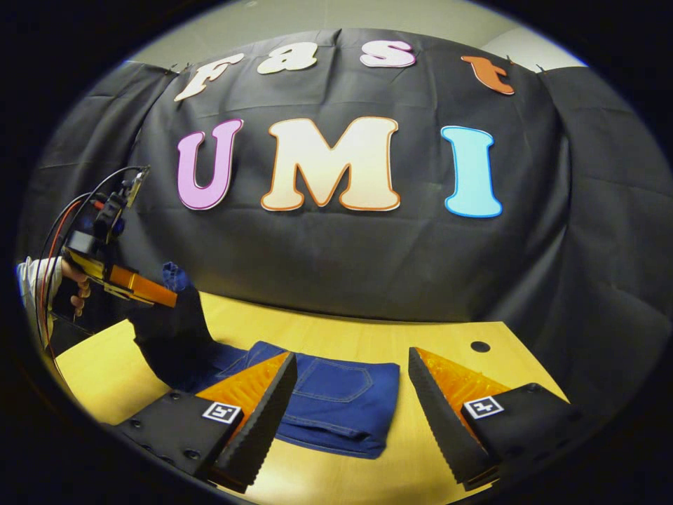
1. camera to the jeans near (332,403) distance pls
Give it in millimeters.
302 millimeters.
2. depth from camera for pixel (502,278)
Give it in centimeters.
55.9 centimeters.
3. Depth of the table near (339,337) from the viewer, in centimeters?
56.2 centimeters.
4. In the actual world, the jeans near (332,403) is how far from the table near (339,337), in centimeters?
26.3 centimeters.
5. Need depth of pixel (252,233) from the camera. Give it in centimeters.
64.0 centimeters.
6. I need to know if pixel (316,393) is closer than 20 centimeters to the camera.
No.
